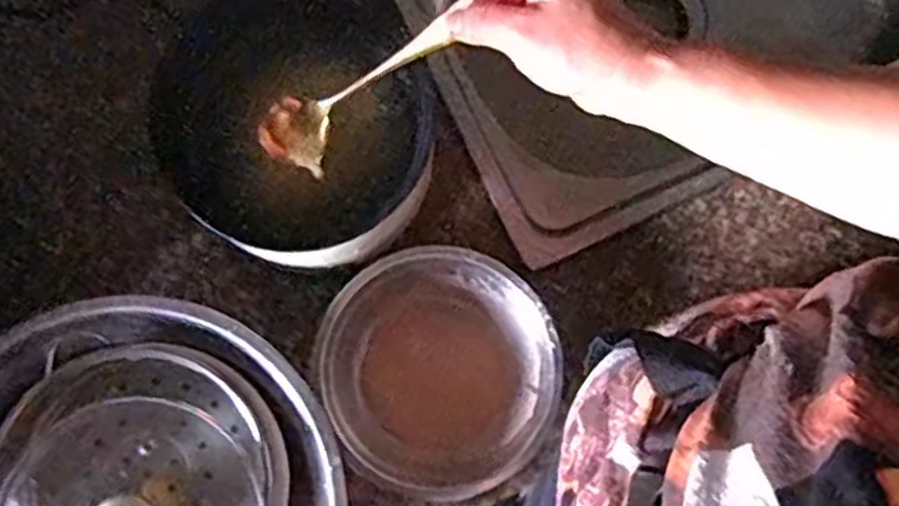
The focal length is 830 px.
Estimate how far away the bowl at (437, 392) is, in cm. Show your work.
Endpoints: (437, 245), (437, 505)
Physical span: about 18.5 cm
Span in the image = 505 - 245 = 260 px
Depth = focal length * physical span / span in the image = 830 * 18.5 / 260 = 59.1 cm
